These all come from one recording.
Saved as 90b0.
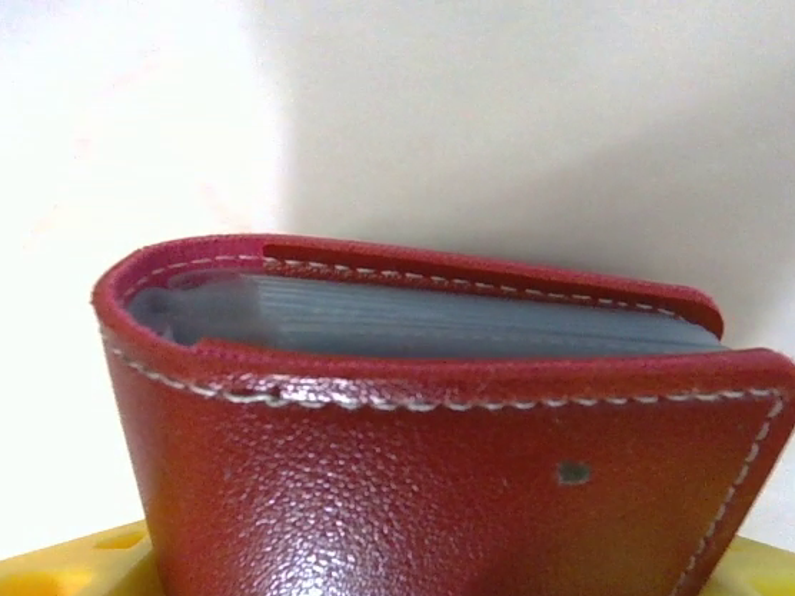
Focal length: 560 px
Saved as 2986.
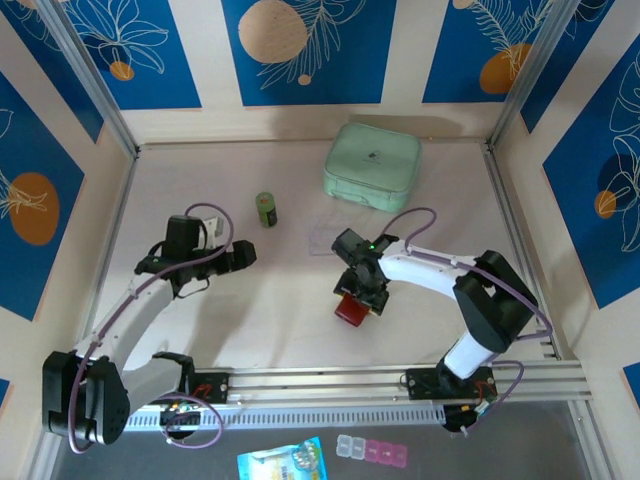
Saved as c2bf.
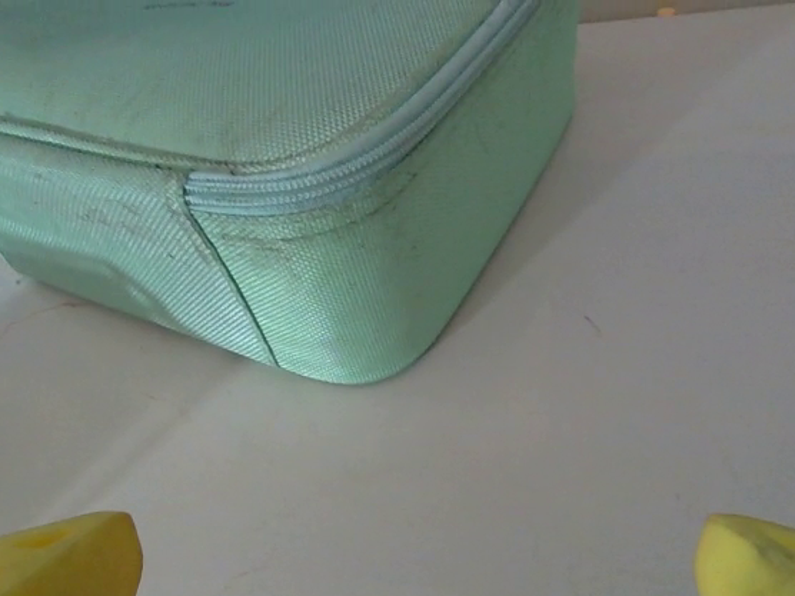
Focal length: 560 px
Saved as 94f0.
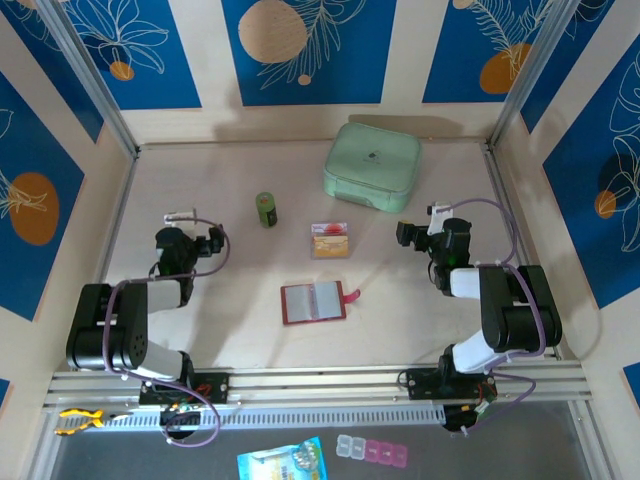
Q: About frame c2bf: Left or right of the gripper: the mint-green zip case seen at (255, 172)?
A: Left.
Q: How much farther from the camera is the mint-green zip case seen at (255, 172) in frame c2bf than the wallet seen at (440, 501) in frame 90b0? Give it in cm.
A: 9.7 centimetres.
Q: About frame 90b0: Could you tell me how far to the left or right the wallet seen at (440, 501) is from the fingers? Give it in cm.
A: Right: 0.2 centimetres.
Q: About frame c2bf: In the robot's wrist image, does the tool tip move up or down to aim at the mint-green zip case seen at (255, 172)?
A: Up.
